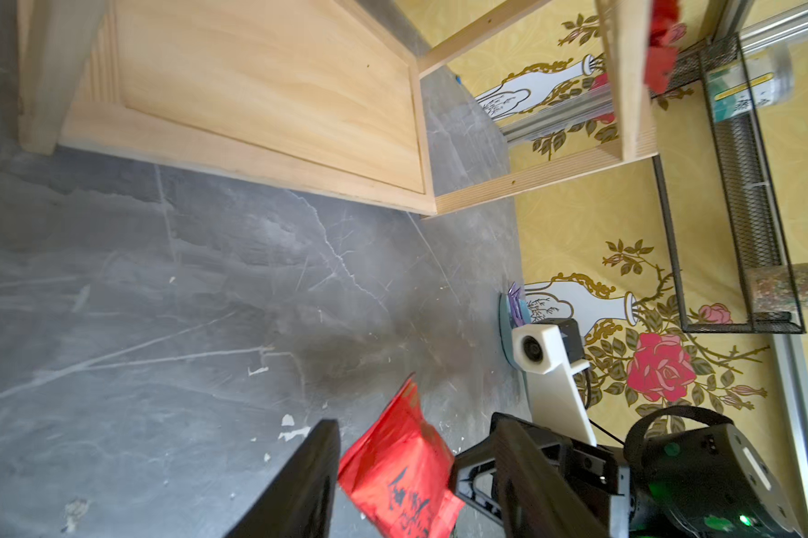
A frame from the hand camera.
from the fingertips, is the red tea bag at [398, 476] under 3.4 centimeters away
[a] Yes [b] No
b
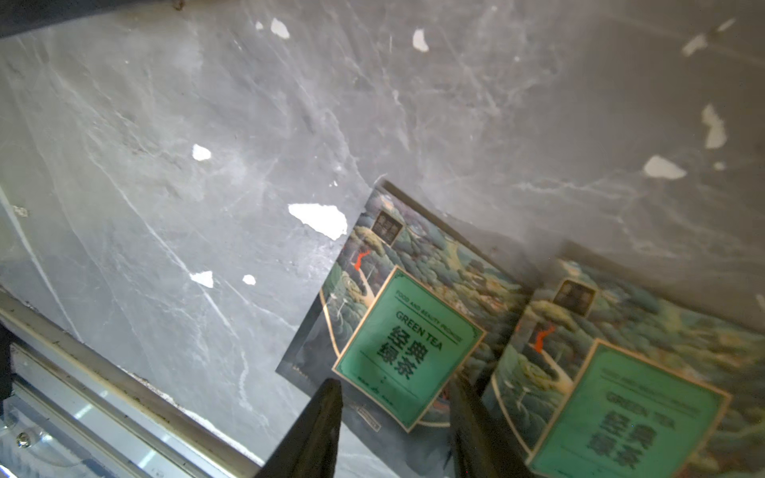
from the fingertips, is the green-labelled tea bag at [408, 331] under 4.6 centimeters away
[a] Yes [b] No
a
